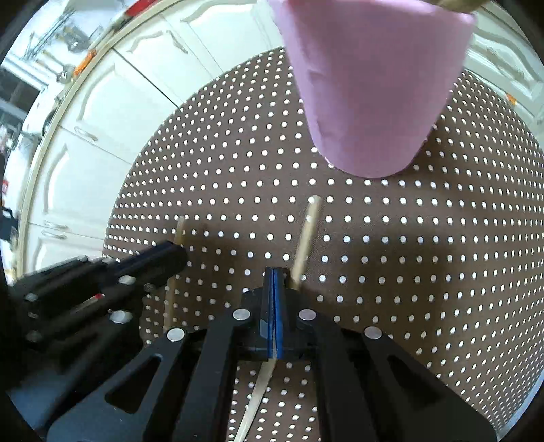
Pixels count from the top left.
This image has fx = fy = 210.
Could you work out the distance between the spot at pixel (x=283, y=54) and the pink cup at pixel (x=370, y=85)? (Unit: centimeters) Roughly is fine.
About 18 centimeters.
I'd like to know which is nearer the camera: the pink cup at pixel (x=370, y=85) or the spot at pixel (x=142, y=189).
The pink cup at pixel (x=370, y=85).
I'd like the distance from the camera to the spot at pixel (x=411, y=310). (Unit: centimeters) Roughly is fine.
About 10 centimeters.
